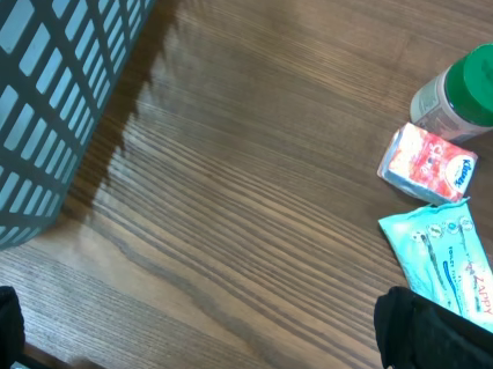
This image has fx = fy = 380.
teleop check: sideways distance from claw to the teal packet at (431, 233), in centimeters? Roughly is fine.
Right by 20 cm
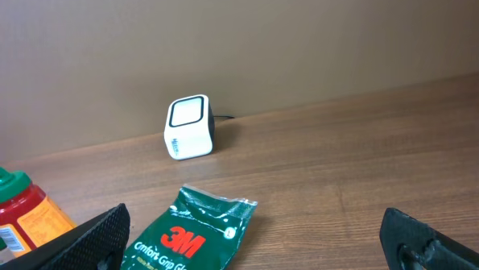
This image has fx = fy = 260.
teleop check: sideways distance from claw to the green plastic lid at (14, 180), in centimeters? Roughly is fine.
Left by 22 cm
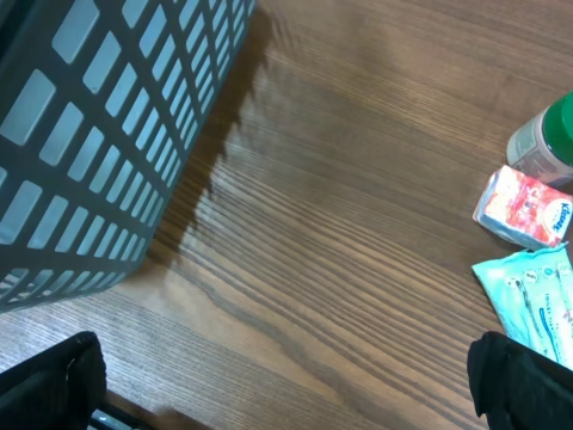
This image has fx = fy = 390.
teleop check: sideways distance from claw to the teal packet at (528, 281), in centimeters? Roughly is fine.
Right by 20 cm
